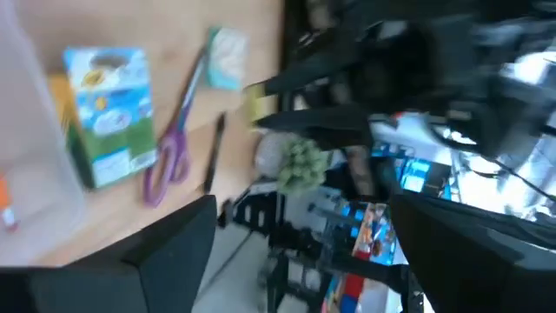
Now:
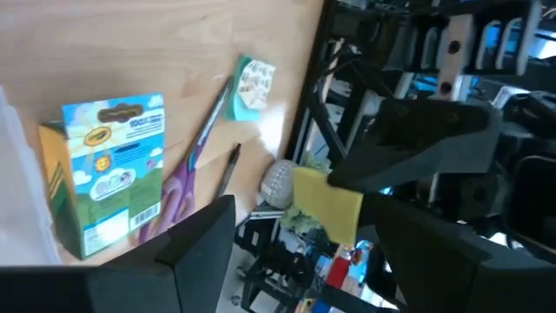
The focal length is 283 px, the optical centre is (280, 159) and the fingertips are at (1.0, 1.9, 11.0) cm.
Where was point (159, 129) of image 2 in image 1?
[144, 79]
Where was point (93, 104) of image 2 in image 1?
[87, 50]
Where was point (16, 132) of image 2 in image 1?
[32, 61]
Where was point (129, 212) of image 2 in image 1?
[128, 152]
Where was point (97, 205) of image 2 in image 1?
[101, 140]
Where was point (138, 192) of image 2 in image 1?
[133, 135]
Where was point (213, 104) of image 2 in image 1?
[192, 70]
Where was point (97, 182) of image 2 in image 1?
[98, 119]
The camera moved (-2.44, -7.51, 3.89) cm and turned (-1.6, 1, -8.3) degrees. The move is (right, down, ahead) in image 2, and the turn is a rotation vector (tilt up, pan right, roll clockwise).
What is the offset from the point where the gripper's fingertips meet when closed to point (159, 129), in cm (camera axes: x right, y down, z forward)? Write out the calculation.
Match in image 1: (144, 79)
Lens distortion: small
Corrected for the turn = (144, 79) rotated by (1.6, -1, 8.3) degrees = (150, 50)
Parallax in y = 50 - 129 = -79 px
Pixels from centre = 50 - 159 = -109 px
Depth = (focal length × move down - pixels from centre × move ahead) / parallax = (283 × (-7.51) - (-109) × 3.89) / (-79) = (-2125.33 - (-424.01)) / (-79) = -1701.32 / (-79) = 21.5 cm
Right of the camera = (x - centre x) × depth / focal length = (159 - 280) × 21.5 / 283 = -9.2 cm
Down from the camera = (y - centre y) × depth / focal length = (129 - 159) × 21.5 / 283 = -2.3 cm
Offset = (right, down, depth) - fingertips = (-9.2, -2.3, 21.5) - (1.0, 1.9, 11.0) = (-10.2, -4.2, 10.5) cm
Between the fingers? no
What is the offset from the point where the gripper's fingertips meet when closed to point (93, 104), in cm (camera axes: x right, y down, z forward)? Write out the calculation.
Match in image 1: (87, 50)
Lens distortion: small
Corrected for the turn = (87, 50) rotated by (1.6, -1, 8.3) degrees = (96, 12)
Parallax in y = 12 - 104 = -92 px
Pixels from centre = 12 - 159 = -147 px
Depth = (focal length × move down - pixels from centre × move ahead) / parallax = (283 × (-7.51) - (-147) × 3.89) / (-92) = (-2125.33 - (-571.83)) / (-92) = -1553.5 / (-92) = 16.9 cm
Right of the camera ≈ -11.3 cm
Down from the camera ≈ -3.3 cm
Offset = (right, down, depth) - fingertips = (-11.3, -3.3, 16.9) - (1.0, 1.9, 11.0) = (-12.3, -5.2, 5.9) cm
Between the fingers? no
